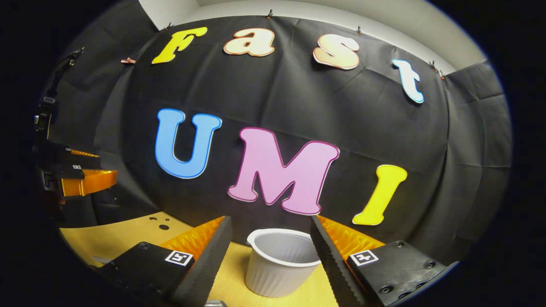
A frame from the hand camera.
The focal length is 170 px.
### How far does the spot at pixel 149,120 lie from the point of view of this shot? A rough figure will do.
About 624 mm

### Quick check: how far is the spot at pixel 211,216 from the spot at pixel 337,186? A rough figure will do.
About 563 mm

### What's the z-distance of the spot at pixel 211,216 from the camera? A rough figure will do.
About 658 mm

